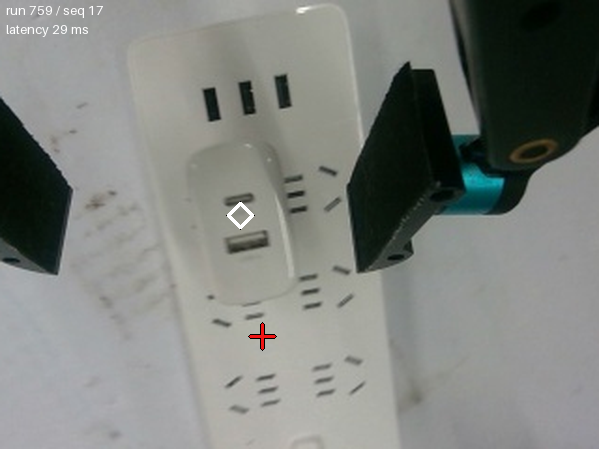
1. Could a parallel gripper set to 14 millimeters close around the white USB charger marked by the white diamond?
no
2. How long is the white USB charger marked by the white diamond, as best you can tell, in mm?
Lengthwise, the white USB charger marked by the white diamond comes in at around 67 millimeters.
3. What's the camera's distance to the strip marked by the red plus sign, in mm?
From where the picture was taken, the strip marked by the red plus sign is about 176 millimeters away.
